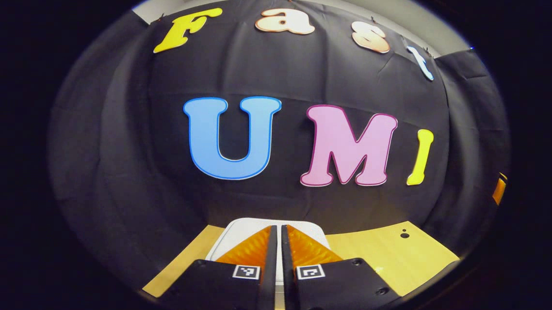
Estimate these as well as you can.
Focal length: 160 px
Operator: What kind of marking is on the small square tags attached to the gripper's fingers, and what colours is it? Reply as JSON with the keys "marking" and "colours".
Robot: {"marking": "blocky square marker pattern", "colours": ["black", "white"]}
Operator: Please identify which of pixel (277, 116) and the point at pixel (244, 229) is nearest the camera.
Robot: the point at pixel (244, 229)
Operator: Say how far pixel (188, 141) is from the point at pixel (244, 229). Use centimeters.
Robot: 38 cm
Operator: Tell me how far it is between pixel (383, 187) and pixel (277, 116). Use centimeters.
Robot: 54 cm
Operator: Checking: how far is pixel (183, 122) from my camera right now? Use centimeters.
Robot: 46 cm
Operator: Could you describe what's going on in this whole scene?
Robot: A wide, round fisheye view shows a black cloth backdrop with colourful cut-out letters spelling "Fast UMI". In front of it is a light wooden table with a white object on it, and a gripper with black and orange fingers reaches in from the bottom.
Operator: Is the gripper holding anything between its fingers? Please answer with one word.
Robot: No
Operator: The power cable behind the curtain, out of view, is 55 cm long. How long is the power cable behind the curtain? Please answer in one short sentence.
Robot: The power cable is 55 cm long.
